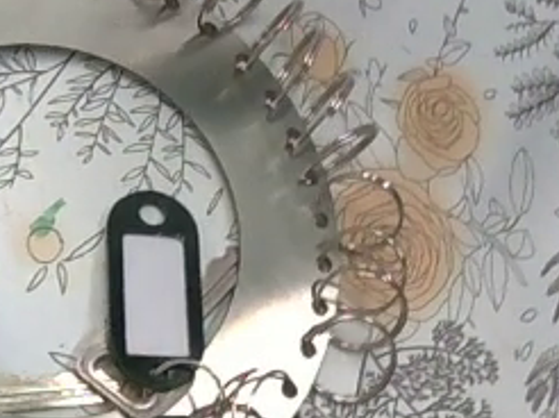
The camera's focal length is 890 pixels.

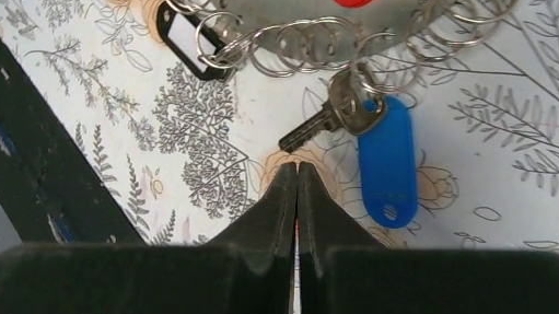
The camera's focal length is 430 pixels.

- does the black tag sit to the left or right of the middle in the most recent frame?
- Left
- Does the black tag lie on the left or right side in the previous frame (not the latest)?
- Left
